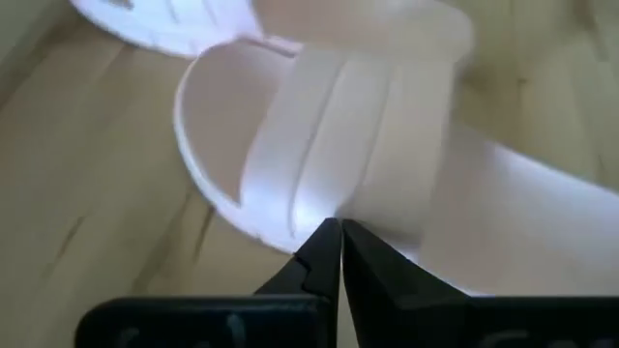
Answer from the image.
You're looking through the wrist camera. How would you move to aim straight at the strap at (324, 194)? Report lengths in cm. Number only. Use signs: + is right and down. Write "can't see it" for anything that's not in the picture. (-0.6, -1.0)
